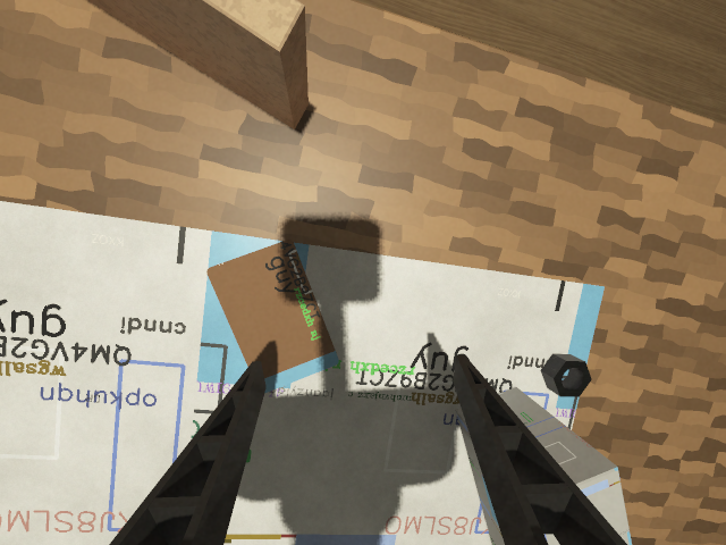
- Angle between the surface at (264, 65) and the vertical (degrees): 0
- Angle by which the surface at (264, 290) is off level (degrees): 0
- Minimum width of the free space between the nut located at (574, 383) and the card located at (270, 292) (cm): 14.5
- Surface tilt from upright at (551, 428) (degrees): 0
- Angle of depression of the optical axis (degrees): 79
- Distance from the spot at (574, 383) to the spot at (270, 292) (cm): 21.8
